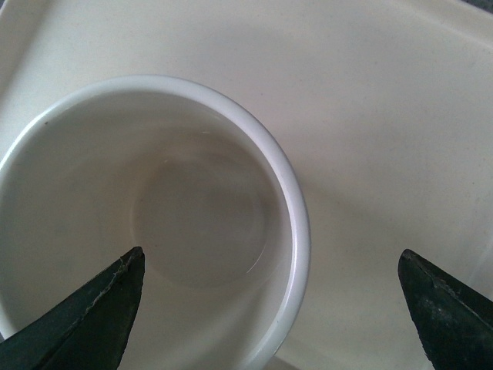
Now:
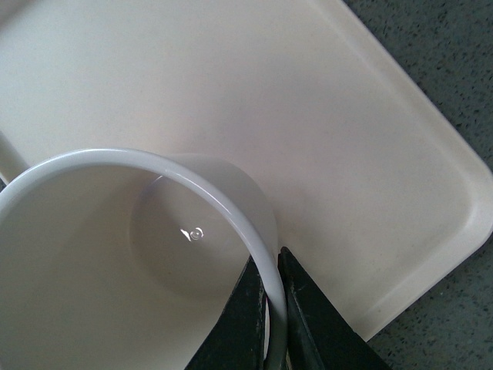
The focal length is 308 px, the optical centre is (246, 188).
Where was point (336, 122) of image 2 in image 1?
[364, 67]
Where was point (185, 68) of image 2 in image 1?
[190, 78]
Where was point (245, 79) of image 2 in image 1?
[254, 64]
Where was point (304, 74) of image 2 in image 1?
[311, 34]
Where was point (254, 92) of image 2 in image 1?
[269, 72]
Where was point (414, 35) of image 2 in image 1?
out of view
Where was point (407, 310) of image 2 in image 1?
out of view
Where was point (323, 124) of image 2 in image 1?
[352, 74]
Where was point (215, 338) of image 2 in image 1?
on the gripper
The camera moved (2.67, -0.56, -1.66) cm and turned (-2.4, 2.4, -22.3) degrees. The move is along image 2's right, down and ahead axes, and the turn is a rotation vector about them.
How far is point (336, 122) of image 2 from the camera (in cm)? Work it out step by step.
Same point in image 1: (364, 67)
Lens distortion: small
Corrected for the turn = (364, 67) rotated by (2.4, -2.4, 22.3) degrees = (390, 106)
Disparity in x = 390 - 336 = 54 px
Pixels from centre = 390 - 246 = 144 px
Depth = (focal length * move right - pixels from centre * move ahead) / disparity = (308 * 2.67 - 144 * (-1.66)) / 54 = (822.36 - (-239.04)) / 54 = 1061.4 / 54 = 19.7 cm
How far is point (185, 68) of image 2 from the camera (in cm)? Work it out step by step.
Same point in image 1: (190, 78)
Lens distortion: small
Corrected for the turn = (190, 78) rotated by (2.4, -2.4, 22.3) degrees = (225, 47)
Disparity in x = 225 - 185 = 40 px
Pixels from centre = 225 - 246 = -21 px
Depth = (focal length * move right - pixels from centre * move ahead) / disparity = (308 * 2.67 - (-21) * (-1.66)) / 40 = (822.36 - 34.86) / 40 = 787.5 / 40 = 19.7 cm
